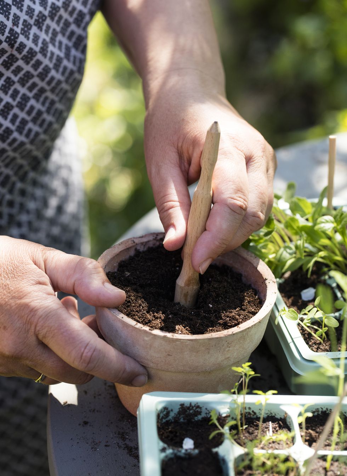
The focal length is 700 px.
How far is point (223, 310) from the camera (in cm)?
48.2
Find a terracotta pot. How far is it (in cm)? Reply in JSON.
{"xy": [179, 349], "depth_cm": 43.7}
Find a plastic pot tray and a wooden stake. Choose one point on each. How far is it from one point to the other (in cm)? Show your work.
Plastic pot tray: at (297, 352), depth ≈ 48.5 cm
Wooden stake: at (198, 219), depth ≈ 47.6 cm
Offset across the image ≈ 11.5 cm
Depth offset = 48.5 - 47.6 = 0.9 cm
Distance = sqrt(offset across the image^2 + depth offset^2) = sqrt(11.5^2 + 0.9^2) = 11.5 cm
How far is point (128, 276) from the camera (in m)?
0.509
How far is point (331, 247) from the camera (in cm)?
53.9
